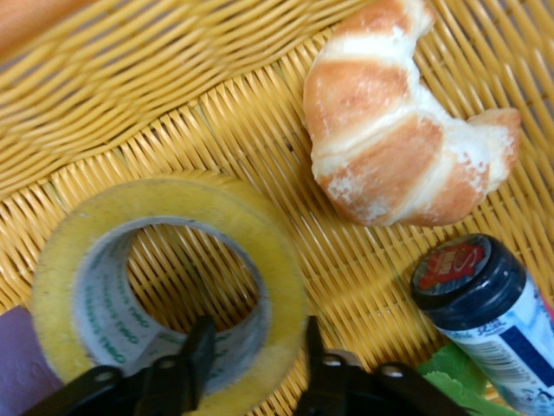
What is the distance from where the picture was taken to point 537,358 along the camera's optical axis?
0.143m

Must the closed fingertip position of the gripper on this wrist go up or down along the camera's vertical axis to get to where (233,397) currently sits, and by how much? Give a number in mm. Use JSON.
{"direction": "down", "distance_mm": 23}

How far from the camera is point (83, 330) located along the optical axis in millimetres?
138

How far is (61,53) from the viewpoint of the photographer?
0.112m

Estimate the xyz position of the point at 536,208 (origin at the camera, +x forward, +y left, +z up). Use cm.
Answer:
(17.3, -13.4, 0.0)

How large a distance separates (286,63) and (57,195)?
13.6cm

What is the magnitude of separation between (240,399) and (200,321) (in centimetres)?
3.8

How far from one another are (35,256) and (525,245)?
0.872 ft

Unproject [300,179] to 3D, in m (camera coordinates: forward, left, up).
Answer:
(0.175, -0.011, 0.015)

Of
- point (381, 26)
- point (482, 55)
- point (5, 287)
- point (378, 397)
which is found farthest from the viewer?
point (5, 287)

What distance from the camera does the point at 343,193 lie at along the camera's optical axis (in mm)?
137

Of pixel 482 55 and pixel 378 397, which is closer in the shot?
pixel 378 397

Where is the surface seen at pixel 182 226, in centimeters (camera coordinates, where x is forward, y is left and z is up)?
(18.0, 5.2, -0.9)

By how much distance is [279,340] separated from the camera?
13.9 cm

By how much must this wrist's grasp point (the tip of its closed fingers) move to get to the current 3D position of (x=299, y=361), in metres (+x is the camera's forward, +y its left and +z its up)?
(0.029, -0.023, -0.028)

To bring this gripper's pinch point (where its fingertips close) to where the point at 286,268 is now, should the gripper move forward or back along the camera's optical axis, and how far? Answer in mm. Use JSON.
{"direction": "back", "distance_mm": 33}

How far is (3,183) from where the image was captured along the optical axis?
15.9cm

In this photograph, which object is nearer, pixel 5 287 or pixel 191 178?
pixel 191 178

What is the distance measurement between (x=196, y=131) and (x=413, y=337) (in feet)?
0.538

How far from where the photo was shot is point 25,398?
0.152 metres

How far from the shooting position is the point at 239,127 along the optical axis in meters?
0.169

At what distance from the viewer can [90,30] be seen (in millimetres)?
109

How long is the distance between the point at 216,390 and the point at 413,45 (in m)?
0.167

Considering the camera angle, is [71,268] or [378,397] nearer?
[378,397]

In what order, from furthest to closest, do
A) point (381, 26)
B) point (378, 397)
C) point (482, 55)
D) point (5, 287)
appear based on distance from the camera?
point (5, 287) > point (482, 55) > point (381, 26) > point (378, 397)

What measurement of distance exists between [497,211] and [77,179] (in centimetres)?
22.2

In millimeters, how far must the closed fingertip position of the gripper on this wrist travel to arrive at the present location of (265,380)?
25
